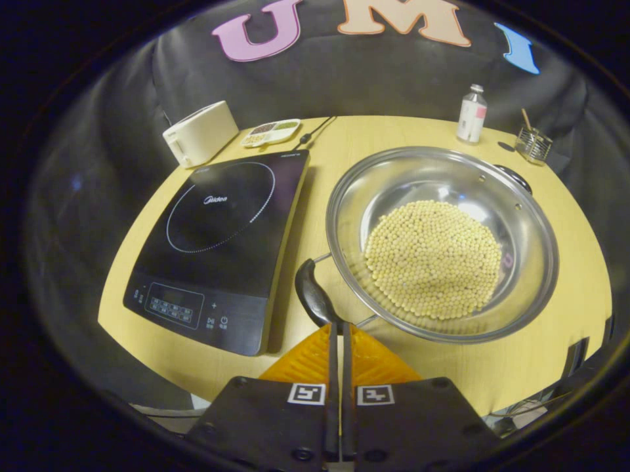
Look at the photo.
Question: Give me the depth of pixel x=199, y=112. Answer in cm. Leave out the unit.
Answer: 46.0

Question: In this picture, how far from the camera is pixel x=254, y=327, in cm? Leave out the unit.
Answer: 18.2

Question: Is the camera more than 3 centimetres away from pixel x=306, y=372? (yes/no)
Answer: yes

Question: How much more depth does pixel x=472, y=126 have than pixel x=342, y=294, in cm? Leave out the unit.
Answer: 9.3

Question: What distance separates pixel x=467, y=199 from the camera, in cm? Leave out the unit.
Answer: 24.7

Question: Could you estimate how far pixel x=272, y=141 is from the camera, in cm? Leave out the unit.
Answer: 47.8

